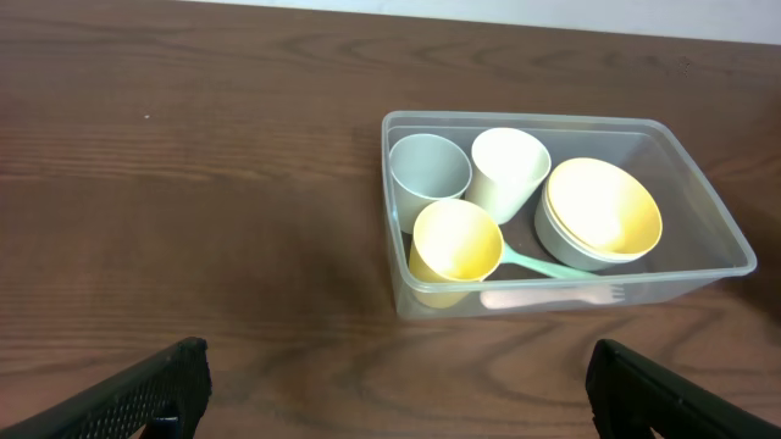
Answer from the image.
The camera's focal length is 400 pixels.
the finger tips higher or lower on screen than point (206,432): higher
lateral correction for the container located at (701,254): 0.292 metres right
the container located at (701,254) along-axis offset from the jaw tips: 0.251 metres
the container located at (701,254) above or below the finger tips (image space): above
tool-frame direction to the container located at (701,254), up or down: down
